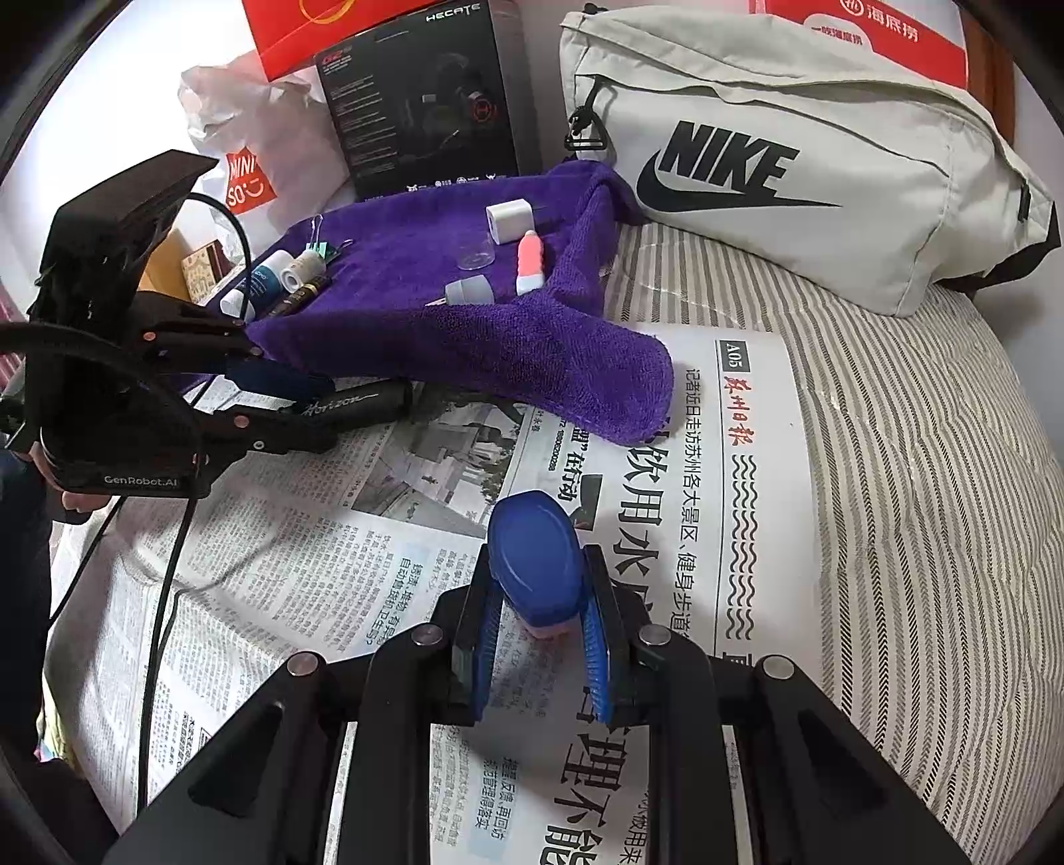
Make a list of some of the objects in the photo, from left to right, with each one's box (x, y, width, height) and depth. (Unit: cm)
newspaper: [49, 325, 771, 540]; 13.0 cm
purple towel: [249, 161, 424, 283]; 15.3 cm
white plastic cap: [516, 273, 29, 24]; 20.7 cm

